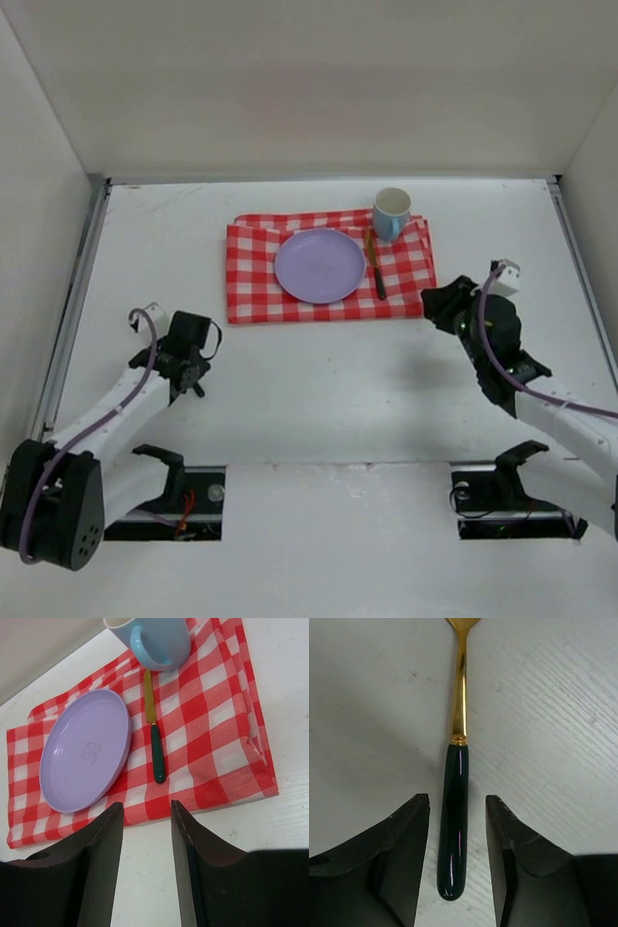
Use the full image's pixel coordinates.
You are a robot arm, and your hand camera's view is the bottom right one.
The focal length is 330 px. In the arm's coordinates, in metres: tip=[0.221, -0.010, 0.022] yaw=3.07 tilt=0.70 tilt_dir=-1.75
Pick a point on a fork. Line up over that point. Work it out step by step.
Fork: at (460, 694)
Spot straight below the gripper: (461, 795)
Error right in the picture ≈ 0.001 m
Error up in the picture ≈ 0.047 m
Picture right, in the arm's axes = (cos(yaw), sin(yaw)) = (cos(3.07), sin(3.07)) = (-0.997, 0.072)
Picture up, in the arm's axes = (-sin(yaw), cos(yaw)) = (-0.072, -0.997)
Move = error right * picture right + error up * picture up = 0.001 * (-0.997, 0.072) + 0.047 * (-0.072, -0.997) = (-0.004, -0.047) m
Target = tip + move = (0.221, -0.010) + (-0.004, -0.047) = (0.217, -0.057) m
Length of the move = sqrt((-0.004)^2 + (-0.047)^2) = 0.047 m
Lined up to begin with (within 0.02 m)? 0.047 >= 0.02, so no
